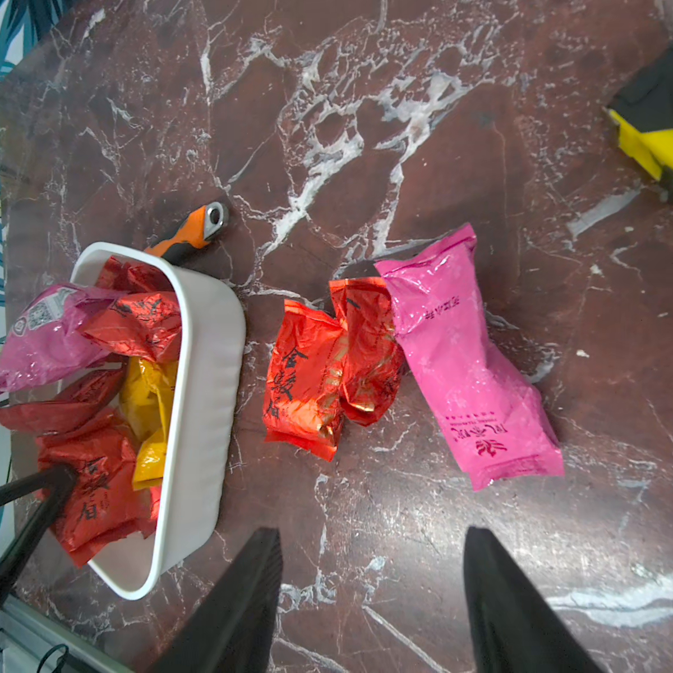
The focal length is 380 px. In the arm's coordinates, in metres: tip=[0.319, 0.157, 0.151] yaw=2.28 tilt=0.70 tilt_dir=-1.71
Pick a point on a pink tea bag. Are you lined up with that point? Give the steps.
Pink tea bag: pixel (485, 402)
Going straight down, the gripper lands at: (477, 446)
Error right in the picture ≈ 0.008 m
Error up in the picture ≈ 0.023 m
Picture right, in the arm's axes = (cos(yaw), sin(yaw)) = (cos(2.28), sin(2.28)) = (-0.651, 0.759)
Picture up, in the arm's axes = (-sin(yaw), cos(yaw)) = (-0.759, -0.651)
Move = error right × picture right + error up × picture up = 0.008 × (-0.651, 0.759) + 0.023 × (-0.759, -0.651) = (-0.023, -0.009) m
New position = tip + move = (0.319, 0.157) + (-0.023, -0.009) = (0.296, 0.148) m
Distance to move = √((-0.023)² + (-0.009)²) = 0.025 m
Lined up (within 0.02 m)? 0.025 ≥ 0.02, so no
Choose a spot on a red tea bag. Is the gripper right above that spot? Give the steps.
Red tea bag: pixel (302, 402)
Going straight down, the gripper lands at: (477, 446)
Error right in the picture ≈ -0.112 m
Error up in the picture ≈ 0.013 m
Picture right, in the arm's axes = (cos(yaw), sin(yaw)) = (cos(2.28), sin(2.28)) = (-0.651, 0.759)
Picture up, in the arm's axes = (-sin(yaw), cos(yaw)) = (-0.759, -0.651)
Move = error right × picture right + error up × picture up = -0.112 × (-0.651, 0.759) + 0.013 × (-0.759, -0.651) = (0.063, -0.093) m
New position = tip + move = (0.319, 0.157) + (0.063, -0.093) = (0.382, 0.064) m
Distance to move = √(0.063² + (-0.093)²) = 0.112 m
Lined up (within 0.02 m)? 0.112 ≥ 0.02, so no
